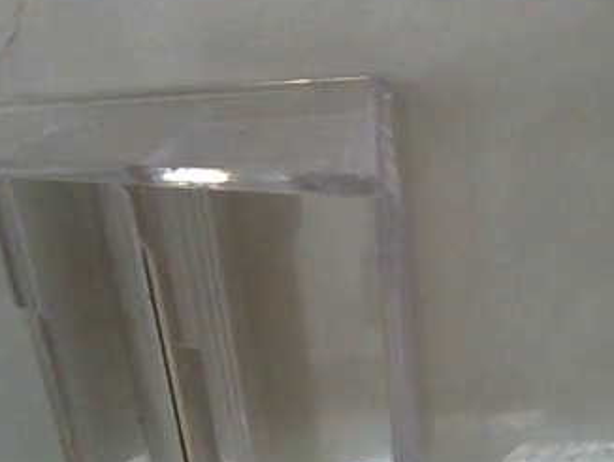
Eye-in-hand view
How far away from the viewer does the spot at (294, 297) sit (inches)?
around 6.2 inches
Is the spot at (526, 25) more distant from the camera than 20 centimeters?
no
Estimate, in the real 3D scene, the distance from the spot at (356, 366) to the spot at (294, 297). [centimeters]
around 2.0 centimeters
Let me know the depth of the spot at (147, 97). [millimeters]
around 157 millimeters
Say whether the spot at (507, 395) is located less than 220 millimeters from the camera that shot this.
yes
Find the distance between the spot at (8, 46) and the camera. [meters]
around 0.169 meters
